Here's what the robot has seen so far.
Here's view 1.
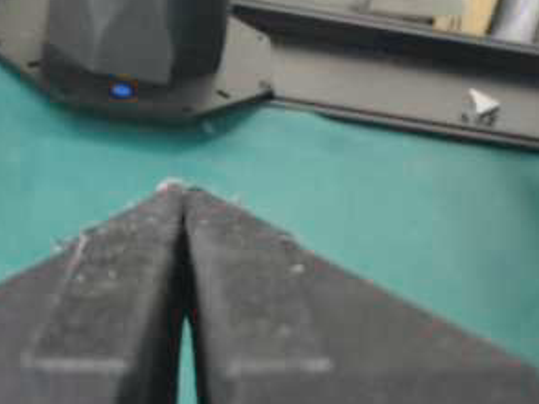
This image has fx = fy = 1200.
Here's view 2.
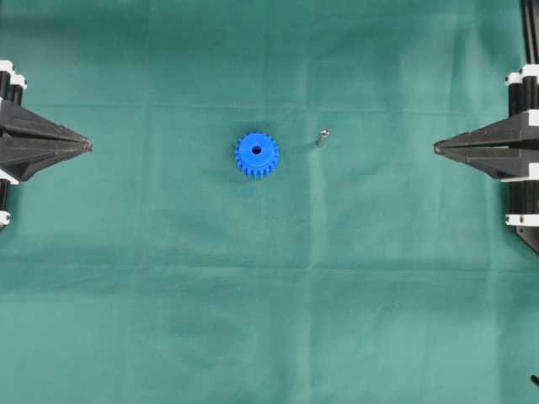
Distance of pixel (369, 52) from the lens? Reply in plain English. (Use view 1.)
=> Around 94.4 centimetres.
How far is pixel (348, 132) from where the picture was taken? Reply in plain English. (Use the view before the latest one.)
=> Approximately 82.1 centimetres.
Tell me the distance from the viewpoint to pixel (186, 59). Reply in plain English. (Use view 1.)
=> It's about 77.1 centimetres away.
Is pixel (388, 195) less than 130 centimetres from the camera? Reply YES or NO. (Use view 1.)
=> YES.
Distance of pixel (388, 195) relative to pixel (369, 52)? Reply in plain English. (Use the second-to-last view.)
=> Roughly 21.4 centimetres.
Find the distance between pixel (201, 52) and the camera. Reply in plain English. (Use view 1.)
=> The depth is 77.8 centimetres.
